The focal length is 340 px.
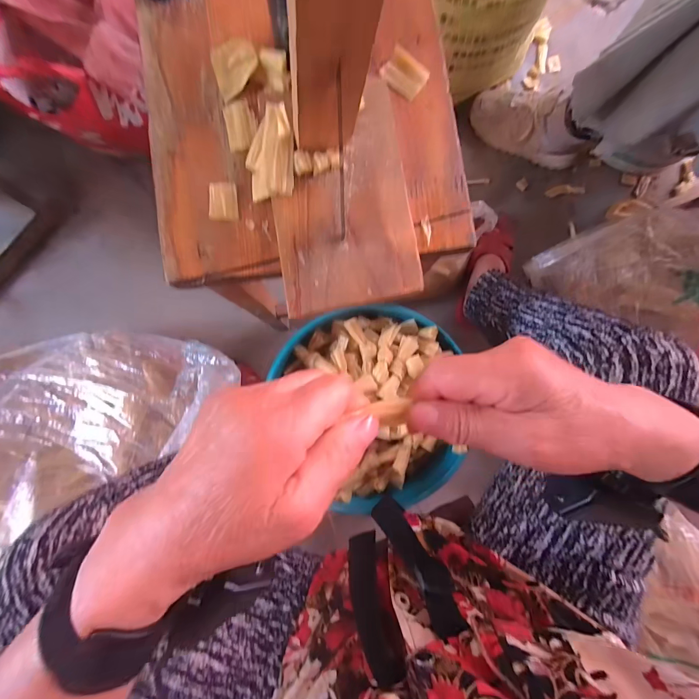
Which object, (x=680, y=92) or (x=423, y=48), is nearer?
(x=423, y=48)

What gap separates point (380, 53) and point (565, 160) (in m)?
0.647

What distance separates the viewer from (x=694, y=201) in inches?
27.61

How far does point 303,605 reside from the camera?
12.16 inches

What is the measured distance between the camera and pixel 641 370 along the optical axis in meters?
0.289

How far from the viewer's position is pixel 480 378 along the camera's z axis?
16.6 centimetres

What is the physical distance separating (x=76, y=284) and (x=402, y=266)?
2.422 ft

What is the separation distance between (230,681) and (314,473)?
0.879ft

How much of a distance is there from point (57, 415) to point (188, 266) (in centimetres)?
43.6

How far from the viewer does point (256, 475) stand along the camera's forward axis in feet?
0.445

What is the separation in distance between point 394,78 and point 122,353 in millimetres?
533

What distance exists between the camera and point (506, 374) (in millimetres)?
161

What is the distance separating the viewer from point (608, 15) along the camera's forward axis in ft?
2.498

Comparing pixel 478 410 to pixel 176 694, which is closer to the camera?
pixel 478 410

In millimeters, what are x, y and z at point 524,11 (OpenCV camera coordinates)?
(275, -532, 529)

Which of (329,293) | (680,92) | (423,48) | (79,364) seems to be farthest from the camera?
(79,364)

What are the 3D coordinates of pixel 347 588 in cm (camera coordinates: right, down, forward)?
(-0.2, 22.8, 32.2)

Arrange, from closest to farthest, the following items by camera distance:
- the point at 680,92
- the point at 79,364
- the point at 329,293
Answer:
the point at 329,293 < the point at 680,92 < the point at 79,364

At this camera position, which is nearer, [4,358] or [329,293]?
[329,293]

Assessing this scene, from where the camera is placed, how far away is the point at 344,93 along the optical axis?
0.626 ft

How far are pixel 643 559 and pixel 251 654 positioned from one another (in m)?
0.351

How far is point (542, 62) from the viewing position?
2.407 feet

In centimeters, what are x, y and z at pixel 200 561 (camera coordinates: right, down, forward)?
(-6.0, 8.5, 13.6)
